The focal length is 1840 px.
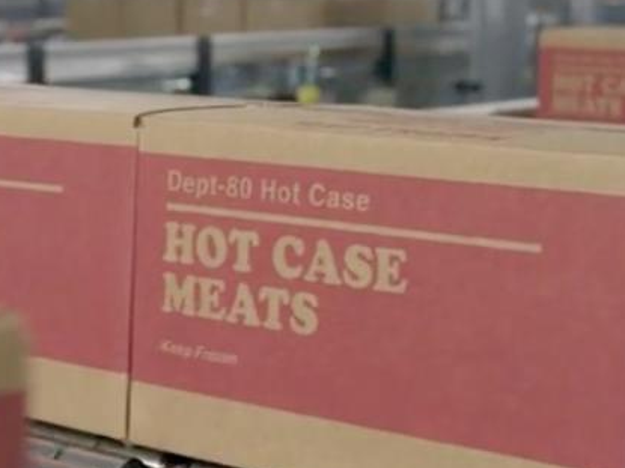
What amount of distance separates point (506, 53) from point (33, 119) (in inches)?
178

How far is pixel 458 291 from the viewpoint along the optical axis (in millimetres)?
1318

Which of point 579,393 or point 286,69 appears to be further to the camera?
point 286,69

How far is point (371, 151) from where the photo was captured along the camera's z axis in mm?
1342

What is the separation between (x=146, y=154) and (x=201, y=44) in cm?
312

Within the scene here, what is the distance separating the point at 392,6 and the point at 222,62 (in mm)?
1073

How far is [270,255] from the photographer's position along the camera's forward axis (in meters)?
1.40

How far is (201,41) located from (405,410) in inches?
128

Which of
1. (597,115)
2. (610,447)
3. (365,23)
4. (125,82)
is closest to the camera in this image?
(610,447)

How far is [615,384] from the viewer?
1.26 metres

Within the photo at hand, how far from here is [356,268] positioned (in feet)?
4.46

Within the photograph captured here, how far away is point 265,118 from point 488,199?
238mm

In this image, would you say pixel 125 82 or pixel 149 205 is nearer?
pixel 149 205

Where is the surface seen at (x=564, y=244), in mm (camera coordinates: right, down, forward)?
(170, 8, 1264)

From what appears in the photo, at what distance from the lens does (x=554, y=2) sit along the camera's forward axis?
25.5 feet

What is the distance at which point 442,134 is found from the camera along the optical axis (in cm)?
137

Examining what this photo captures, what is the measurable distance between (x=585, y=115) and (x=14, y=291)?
179 centimetres

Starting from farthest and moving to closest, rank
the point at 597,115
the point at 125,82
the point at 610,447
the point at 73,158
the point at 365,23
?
1. the point at 365,23
2. the point at 125,82
3. the point at 597,115
4. the point at 73,158
5. the point at 610,447

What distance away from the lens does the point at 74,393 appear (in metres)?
1.51

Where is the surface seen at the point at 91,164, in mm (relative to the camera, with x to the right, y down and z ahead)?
(-178, -56, 1476)

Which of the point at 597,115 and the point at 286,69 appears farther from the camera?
the point at 286,69

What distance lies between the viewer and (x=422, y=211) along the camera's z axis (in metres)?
1.33

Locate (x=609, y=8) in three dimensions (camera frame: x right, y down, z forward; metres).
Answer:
(1.19, -0.91, 7.62)
